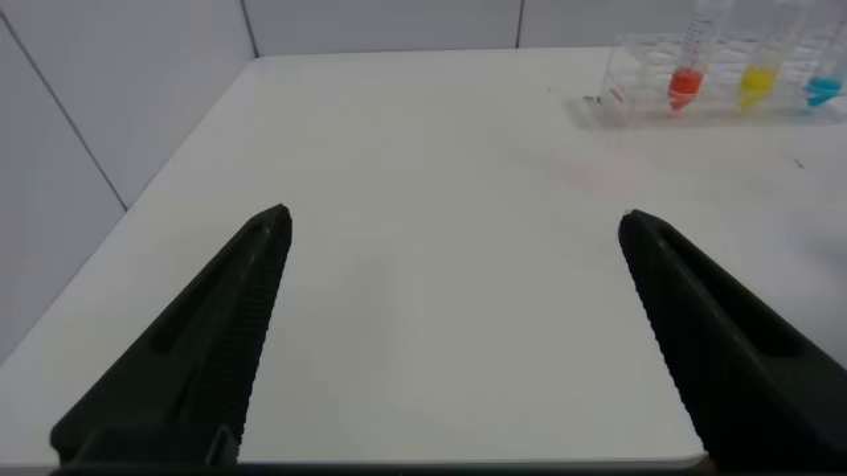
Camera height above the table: 22.6 cm
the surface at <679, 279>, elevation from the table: 15.8 cm
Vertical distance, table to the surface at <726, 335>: 16.1 cm
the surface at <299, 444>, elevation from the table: 0.0 cm
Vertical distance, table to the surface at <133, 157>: 2.9 cm
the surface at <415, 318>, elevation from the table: 0.0 cm
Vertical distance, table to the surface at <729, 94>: 1.8 cm
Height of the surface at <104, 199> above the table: 2.3 cm
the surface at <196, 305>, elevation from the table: 16.4 cm
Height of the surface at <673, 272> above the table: 15.7 cm
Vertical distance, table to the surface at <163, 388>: 16.7 cm
